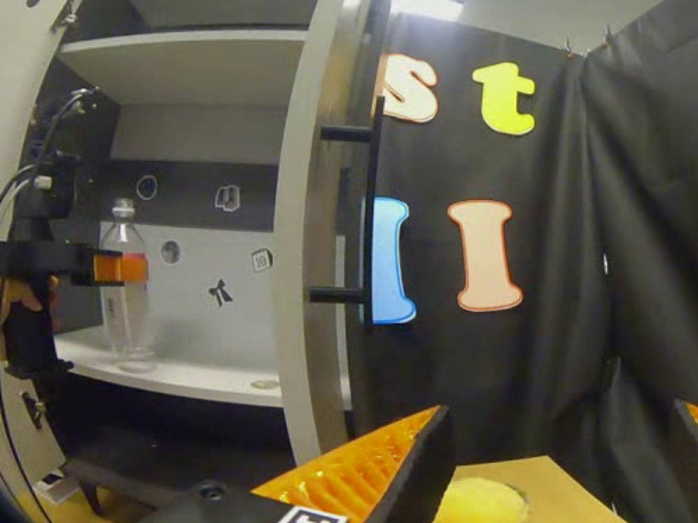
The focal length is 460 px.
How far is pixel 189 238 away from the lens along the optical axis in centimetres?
77.5

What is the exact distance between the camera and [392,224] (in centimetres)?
99.3

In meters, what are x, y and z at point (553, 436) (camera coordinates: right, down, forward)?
(0.497, 0.558, 1.041)

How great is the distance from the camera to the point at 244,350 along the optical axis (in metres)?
0.773

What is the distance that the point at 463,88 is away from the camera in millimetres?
1142

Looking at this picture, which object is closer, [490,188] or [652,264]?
[652,264]

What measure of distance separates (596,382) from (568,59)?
3.850ft

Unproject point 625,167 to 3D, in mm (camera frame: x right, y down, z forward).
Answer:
(704, -281, 967)

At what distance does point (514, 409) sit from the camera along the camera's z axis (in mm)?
1057

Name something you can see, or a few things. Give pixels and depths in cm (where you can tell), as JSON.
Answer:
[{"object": "fuzzy yellow coaster", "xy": [477, 516], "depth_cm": 55.9}, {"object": "bar handle", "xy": [368, 213]}]

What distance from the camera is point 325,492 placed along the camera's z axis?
0.108 meters

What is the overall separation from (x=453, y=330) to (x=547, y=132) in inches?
27.56

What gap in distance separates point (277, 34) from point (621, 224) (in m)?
0.948

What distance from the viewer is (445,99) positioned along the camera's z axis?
3.704ft

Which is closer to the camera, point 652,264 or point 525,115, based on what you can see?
point 652,264

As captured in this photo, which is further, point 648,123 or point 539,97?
point 539,97

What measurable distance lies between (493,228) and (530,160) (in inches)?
10.32

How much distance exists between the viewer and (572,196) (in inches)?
43.21
